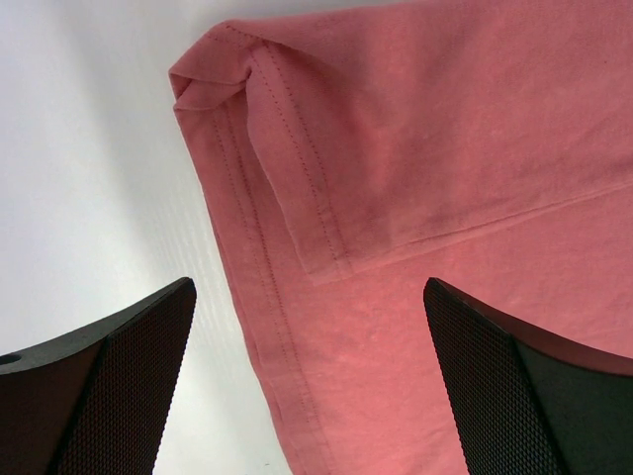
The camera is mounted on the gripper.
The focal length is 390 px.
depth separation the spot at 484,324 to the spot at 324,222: 2.7in.
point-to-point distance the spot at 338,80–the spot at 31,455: 5.3in.
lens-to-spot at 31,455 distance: 2.6in.
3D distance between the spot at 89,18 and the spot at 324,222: 4.9in.
